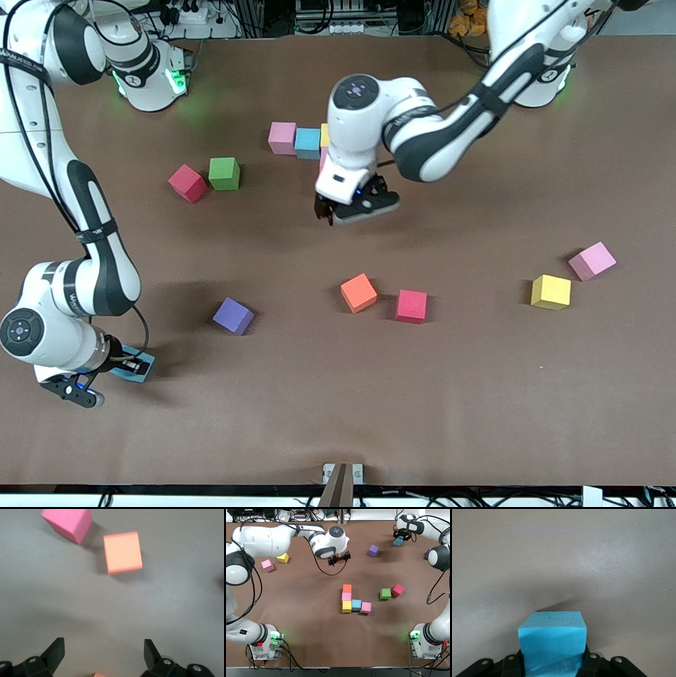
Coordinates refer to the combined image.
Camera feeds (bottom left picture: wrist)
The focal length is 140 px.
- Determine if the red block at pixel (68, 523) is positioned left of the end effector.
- yes
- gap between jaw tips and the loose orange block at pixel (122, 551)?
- about 156 millimetres
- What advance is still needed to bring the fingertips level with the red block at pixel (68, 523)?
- about 79 millimetres
